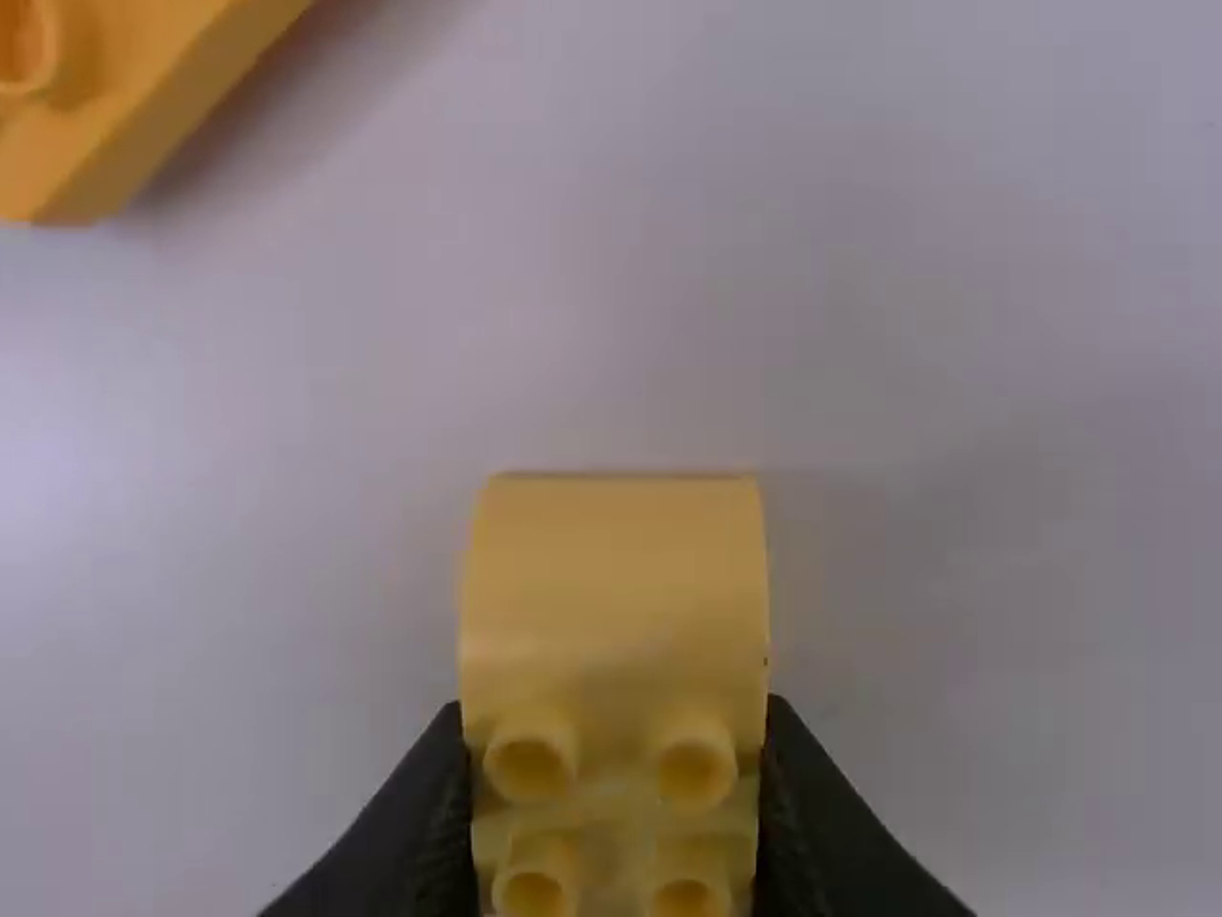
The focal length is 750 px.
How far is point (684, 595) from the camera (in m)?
0.074
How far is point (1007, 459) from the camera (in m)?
0.085
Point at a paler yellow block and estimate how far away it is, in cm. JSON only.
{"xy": [613, 631], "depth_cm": 7.3}
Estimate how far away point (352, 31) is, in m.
0.077
